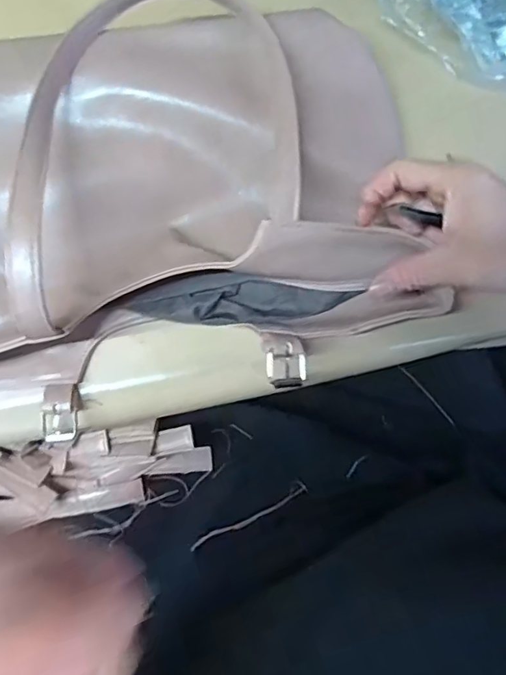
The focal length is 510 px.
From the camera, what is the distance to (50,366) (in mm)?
356

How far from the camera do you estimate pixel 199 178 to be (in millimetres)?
378

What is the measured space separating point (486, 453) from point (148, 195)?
34.8 cm

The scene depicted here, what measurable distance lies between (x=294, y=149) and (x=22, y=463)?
1.077 ft

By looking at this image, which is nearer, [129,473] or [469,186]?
[469,186]

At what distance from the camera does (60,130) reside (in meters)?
0.35

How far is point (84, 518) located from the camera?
0.44m

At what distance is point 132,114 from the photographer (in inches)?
14.14

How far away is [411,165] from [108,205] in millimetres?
212

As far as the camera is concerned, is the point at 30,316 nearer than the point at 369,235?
Yes

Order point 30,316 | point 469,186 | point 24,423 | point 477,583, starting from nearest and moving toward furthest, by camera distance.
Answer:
point 477,583
point 30,316
point 469,186
point 24,423

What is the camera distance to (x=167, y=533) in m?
0.42

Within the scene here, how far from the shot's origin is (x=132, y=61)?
36.8 cm

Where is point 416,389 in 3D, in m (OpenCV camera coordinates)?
(0.150, 0.045, 0.517)

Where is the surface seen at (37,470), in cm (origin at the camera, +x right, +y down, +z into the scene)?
(-17.9, 10.8, 41.5)

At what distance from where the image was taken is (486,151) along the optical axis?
1.517 feet

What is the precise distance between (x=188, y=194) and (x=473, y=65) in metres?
0.26

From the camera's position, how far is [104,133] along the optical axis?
0.36m

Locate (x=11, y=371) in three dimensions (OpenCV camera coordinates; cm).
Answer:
(-17.5, 2.4, 35.1)

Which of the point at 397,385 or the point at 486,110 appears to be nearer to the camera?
the point at 486,110

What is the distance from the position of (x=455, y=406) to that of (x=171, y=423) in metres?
0.26

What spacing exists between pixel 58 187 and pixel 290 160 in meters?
0.17

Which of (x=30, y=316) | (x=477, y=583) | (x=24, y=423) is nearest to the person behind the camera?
(x=477, y=583)
